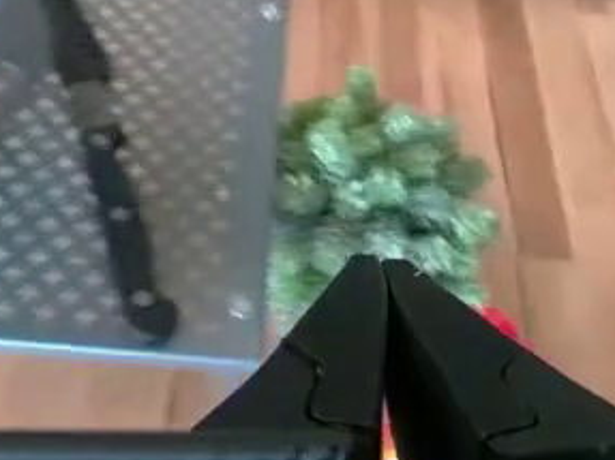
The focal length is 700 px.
Prompt: The knife at (x=108, y=185) from the spot at pixel (x=118, y=99), distance, in inches?
Response: 2.2

Prompt: How do the spot at pixel (x=125, y=180) and the spot at pixel (x=318, y=24) compare, which is closer to the camera?
Response: spot at pixel (x=125, y=180)

Prompt: The knife at (x=108, y=185) — depth, in inches?
Response: 11.7

Prompt: how much farther is the spot at pixel (x=118, y=99) compared to the spot at pixel (x=322, y=302)
Answer in inches.
Response: 9.5

Prompt: How far back from the lens is the spot at pixel (x=438, y=138), in inches?
Response: 13.4

